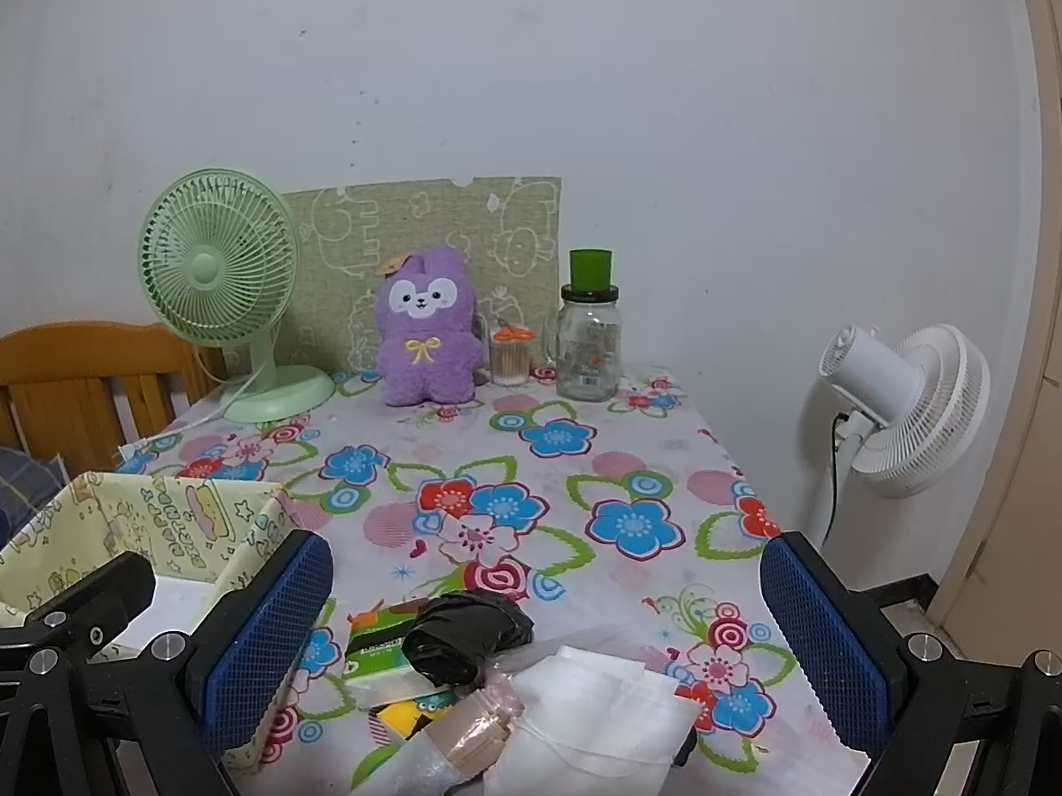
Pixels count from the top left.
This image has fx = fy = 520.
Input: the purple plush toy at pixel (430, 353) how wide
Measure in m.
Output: I'd estimate 0.12m.
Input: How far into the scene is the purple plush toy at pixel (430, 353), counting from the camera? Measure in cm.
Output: The depth is 64cm.
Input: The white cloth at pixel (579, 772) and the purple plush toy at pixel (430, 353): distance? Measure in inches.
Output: They're about 21in apart.
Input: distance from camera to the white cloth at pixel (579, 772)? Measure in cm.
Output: Depth: 17cm.
